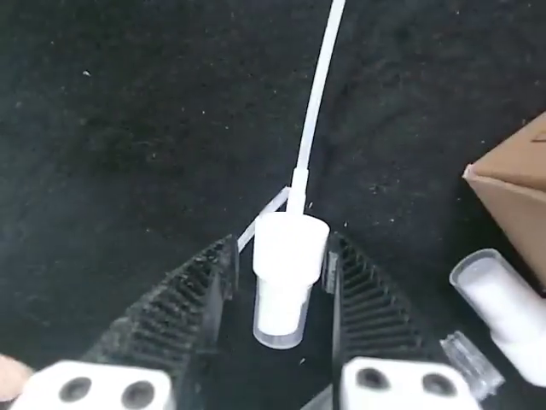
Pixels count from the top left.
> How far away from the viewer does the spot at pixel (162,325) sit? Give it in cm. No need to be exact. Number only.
9
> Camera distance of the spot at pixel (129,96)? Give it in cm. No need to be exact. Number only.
13
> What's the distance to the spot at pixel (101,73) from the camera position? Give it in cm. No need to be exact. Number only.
13
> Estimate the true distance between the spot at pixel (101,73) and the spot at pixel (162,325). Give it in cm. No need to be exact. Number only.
9
